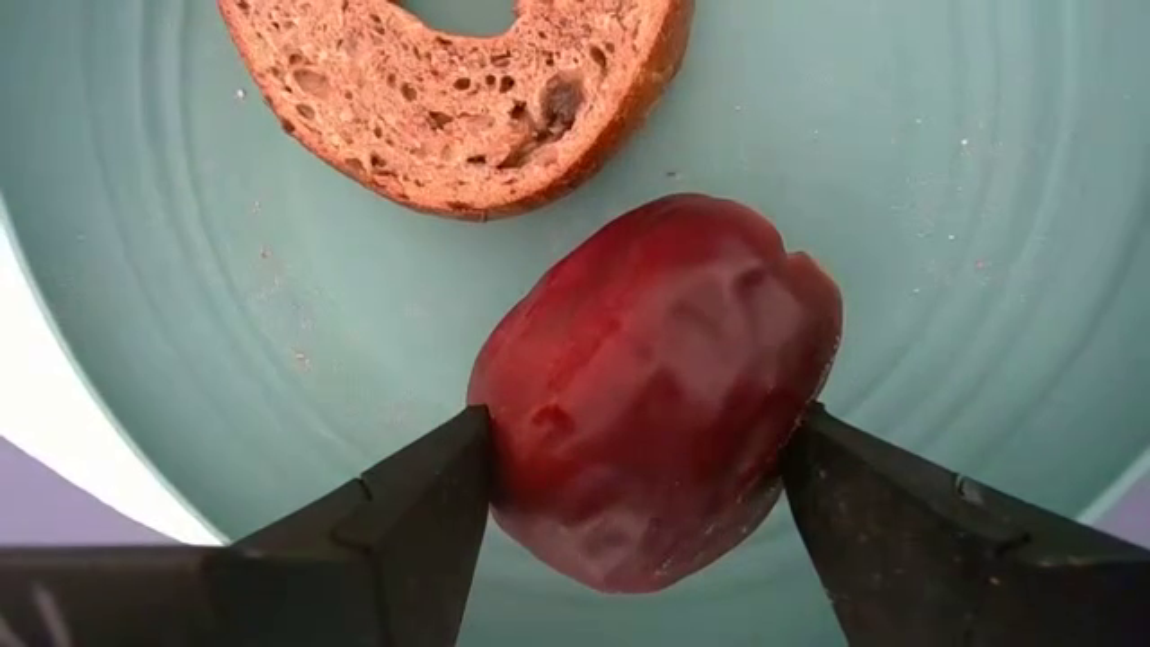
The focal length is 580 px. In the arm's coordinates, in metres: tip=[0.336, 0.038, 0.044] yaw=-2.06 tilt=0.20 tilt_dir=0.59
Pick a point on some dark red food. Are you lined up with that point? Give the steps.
Dark red food: at (656, 385)
Spot straight below the gripper: (632, 423)
Gap right in the image ≈ 0.005 m
Gap up in the image ≈ 0.013 m
Image right, in the arm's axes = (cos(yaw), sin(yaw)) = (cos(-2.06), sin(-2.06)) = (-0.470, -0.883)
Image up, in the arm's axes = (-sin(yaw), cos(yaw)) = (0.883, -0.470)
Move = gap right × image right + gap up × image up = 0.005 × (-0.470, -0.883) + 0.013 × (0.883, -0.470) = (0.009, -0.011) m
Target = tip + move = (0.336, 0.038) + (0.009, -0.011) = (0.345, 0.027) m
Distance to move = √(0.009² + (-0.011)²) = 0.014 m
Lined up (within 0.02 m)? 0.014 < 0.02, so yes
